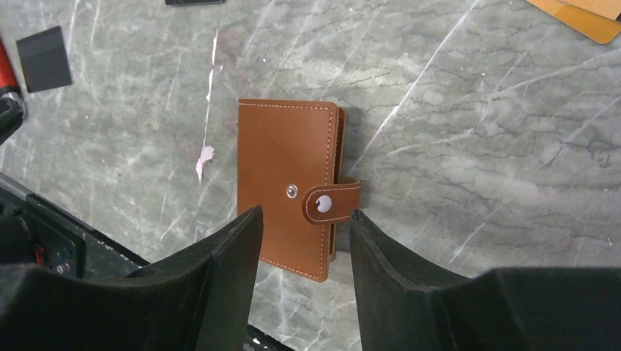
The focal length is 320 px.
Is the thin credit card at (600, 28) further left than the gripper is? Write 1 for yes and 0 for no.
0
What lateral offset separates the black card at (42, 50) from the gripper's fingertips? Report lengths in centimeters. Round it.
Close to 27cm to the left.
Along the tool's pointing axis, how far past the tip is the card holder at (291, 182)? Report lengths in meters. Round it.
The card holder at (291, 182): 0.04m.
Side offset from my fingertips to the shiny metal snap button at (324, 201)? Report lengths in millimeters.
Estimate: 10mm to the right.
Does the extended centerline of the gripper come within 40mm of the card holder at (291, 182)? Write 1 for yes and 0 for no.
1
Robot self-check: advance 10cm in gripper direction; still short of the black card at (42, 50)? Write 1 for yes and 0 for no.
1
